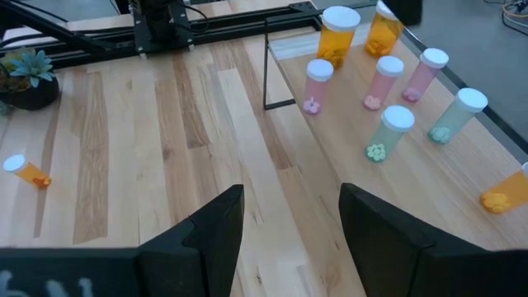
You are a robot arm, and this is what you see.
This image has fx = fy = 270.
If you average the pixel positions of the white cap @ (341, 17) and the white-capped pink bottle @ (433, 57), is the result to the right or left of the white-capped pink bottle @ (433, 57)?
left
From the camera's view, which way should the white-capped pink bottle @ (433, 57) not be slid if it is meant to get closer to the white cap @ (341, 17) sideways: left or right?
right
